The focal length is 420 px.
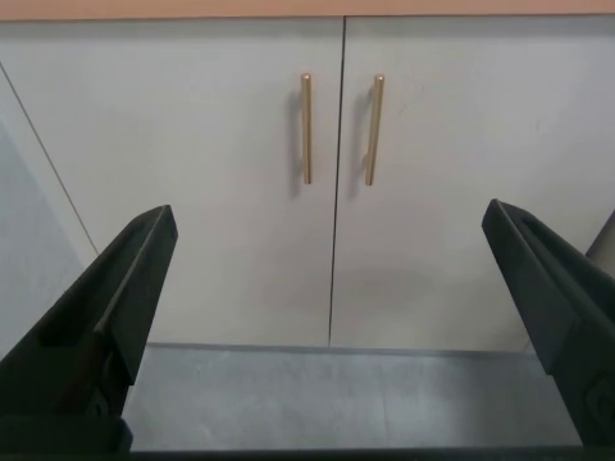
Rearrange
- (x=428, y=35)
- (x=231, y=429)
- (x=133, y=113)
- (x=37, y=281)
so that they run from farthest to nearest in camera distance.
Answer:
1. (x=231, y=429)
2. (x=37, y=281)
3. (x=133, y=113)
4. (x=428, y=35)

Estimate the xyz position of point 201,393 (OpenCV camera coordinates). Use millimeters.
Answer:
(-226, 349, 892)

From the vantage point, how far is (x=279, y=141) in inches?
20.80

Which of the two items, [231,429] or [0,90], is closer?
[0,90]

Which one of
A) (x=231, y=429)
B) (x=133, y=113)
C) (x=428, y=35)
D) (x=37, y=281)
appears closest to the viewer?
(x=428, y=35)

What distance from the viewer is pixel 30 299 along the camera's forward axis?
0.582 meters

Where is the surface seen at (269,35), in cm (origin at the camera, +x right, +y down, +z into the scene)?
(-3.9, -20.1, 43.6)

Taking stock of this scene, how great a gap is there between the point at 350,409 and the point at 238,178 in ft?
1.857

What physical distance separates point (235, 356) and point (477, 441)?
53.0cm

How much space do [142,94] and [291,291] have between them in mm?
404

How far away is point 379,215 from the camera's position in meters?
0.611

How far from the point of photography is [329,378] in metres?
0.919

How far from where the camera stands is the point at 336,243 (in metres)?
0.656

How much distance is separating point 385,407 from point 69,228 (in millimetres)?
688

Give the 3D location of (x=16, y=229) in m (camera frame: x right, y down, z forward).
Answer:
(-0.389, -0.001, 0.555)

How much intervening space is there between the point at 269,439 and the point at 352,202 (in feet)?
1.736

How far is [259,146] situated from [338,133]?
0.330 ft

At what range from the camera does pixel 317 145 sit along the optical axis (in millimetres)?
530

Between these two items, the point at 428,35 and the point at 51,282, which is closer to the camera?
the point at 428,35

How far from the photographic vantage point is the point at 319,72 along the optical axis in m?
0.463

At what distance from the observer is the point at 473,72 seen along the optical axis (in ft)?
1.500

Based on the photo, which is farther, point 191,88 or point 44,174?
point 44,174

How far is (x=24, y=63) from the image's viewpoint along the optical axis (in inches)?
18.38
